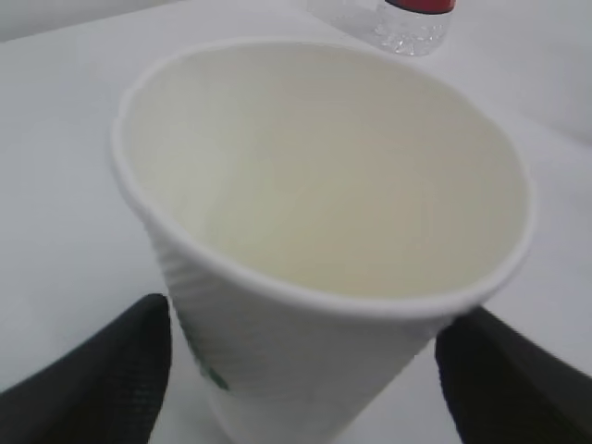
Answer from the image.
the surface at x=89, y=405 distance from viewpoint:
77 mm.
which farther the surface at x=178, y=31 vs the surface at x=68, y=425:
The surface at x=178, y=31.
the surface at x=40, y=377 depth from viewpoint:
80 mm.
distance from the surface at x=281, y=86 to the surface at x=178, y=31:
302 mm.
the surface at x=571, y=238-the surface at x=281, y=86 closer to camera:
The surface at x=281, y=86.
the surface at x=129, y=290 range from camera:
199 mm.
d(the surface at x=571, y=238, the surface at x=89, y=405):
258 mm.
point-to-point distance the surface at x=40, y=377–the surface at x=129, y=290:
123 mm.
